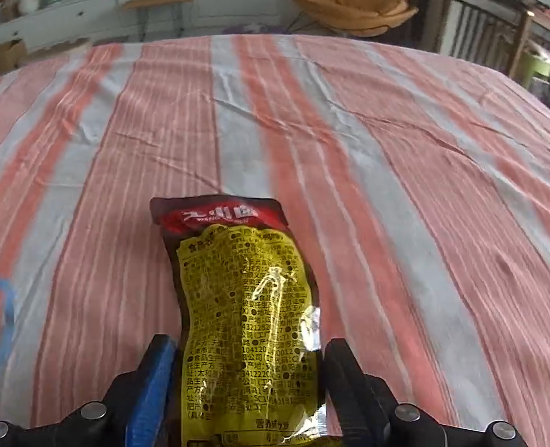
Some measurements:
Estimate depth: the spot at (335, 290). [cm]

Roughly 14.1 centimetres

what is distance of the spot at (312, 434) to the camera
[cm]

Roughly 9.2 centimetres

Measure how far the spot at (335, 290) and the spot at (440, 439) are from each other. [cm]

Roughly 8.5 centimetres

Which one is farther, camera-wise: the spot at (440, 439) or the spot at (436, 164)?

The spot at (436, 164)

